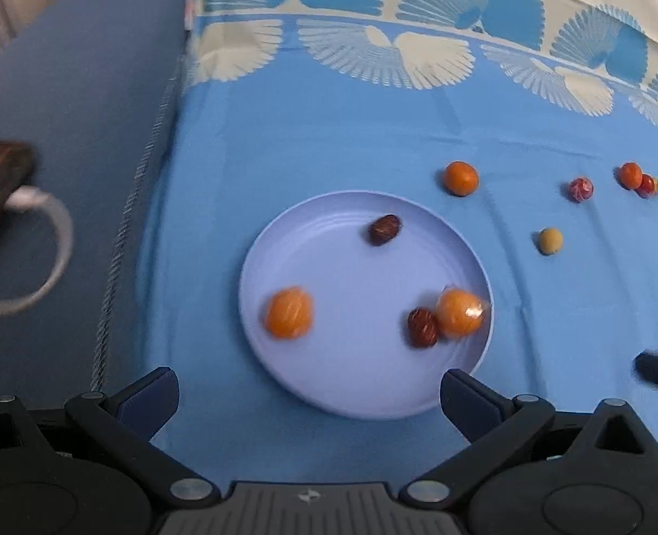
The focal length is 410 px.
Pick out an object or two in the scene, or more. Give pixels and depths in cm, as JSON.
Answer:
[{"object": "soft blue cloth", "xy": [324, 140], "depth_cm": 43.7}]

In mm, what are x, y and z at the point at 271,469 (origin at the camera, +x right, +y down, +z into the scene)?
(-39, 140, 252)

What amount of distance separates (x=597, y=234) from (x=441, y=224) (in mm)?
215

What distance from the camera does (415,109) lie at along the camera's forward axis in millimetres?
480

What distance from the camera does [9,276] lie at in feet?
0.54

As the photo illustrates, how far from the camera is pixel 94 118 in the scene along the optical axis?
0.26m

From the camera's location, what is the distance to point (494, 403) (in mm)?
102

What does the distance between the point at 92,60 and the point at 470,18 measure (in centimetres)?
57.1

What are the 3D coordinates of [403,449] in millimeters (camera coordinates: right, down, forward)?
(55, 131, 267)

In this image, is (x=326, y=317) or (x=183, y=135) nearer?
(x=326, y=317)

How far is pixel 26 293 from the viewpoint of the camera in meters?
0.17

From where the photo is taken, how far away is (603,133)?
0.50 metres

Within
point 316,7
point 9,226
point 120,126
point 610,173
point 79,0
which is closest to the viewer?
point 9,226

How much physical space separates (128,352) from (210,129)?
27.4 centimetres

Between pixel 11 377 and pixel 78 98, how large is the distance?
0.22m

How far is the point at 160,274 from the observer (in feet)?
1.03

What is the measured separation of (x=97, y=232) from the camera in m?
0.26

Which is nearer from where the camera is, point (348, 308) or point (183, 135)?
point (348, 308)
